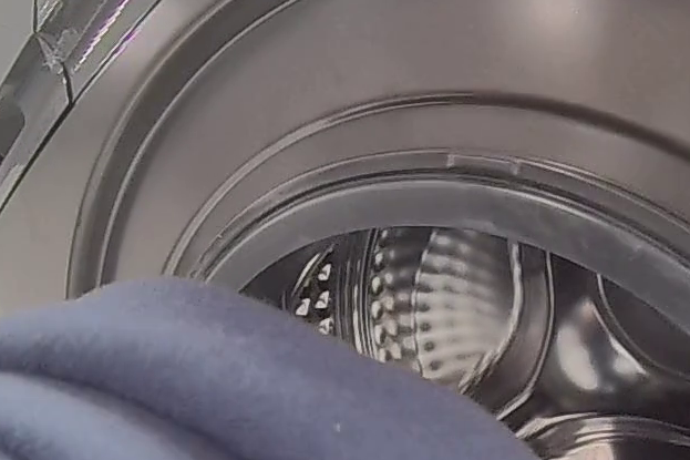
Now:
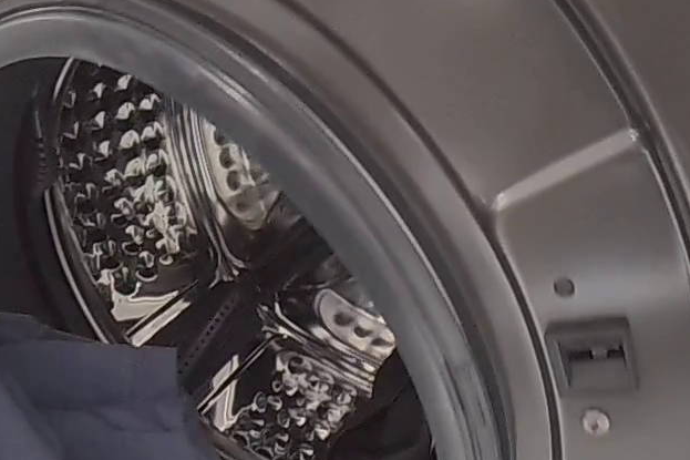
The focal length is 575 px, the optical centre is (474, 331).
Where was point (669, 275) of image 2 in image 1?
out of view
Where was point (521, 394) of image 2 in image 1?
out of view
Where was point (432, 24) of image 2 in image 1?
out of view
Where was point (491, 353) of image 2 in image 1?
out of view
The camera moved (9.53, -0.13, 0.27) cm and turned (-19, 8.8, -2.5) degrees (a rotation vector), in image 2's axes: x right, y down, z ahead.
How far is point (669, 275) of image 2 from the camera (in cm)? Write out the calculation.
Same point in image 1: out of view, so can't triangulate
Depth by eye ≈ 12.8 cm
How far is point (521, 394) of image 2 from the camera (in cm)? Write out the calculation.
Same point in image 1: out of view, so can't triangulate
Depth by eye ≈ 16.7 cm
